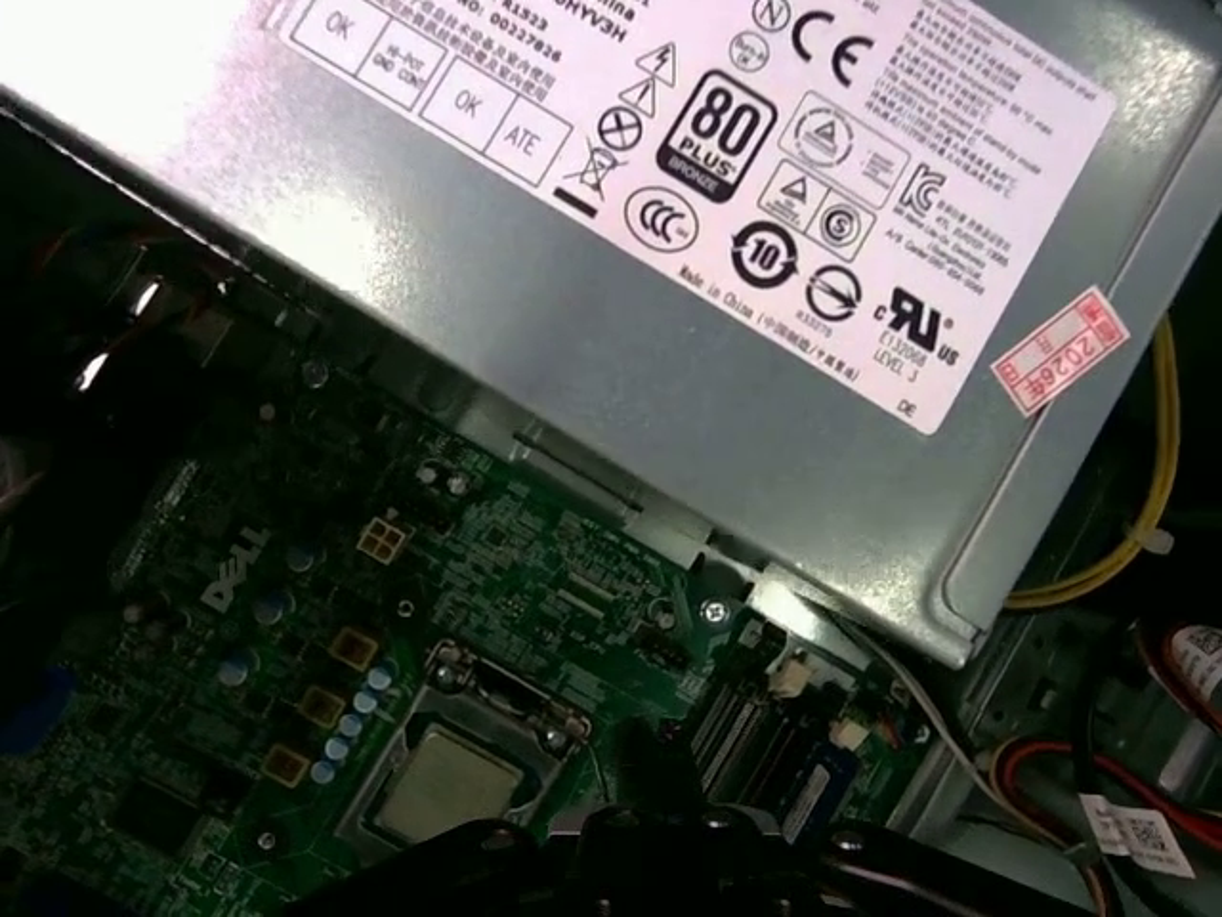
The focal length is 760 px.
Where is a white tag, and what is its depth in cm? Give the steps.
Pixel: (1096, 807)
Edge pixels: (1093, 796), (1116, 855)
Size in pixels = sqrt((1116 - 1093)^2 + (855 - 796)^2) = 63 px
Physical size: about 1.4 cm
Distance from the camera = focal length * physical size / size in pixels = 760 * 1.4 / 63 = 16.9 cm
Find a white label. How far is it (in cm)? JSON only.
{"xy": [850, 170], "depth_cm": 7.9}
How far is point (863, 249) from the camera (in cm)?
7.9
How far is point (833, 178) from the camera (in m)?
0.079
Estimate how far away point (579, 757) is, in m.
0.217
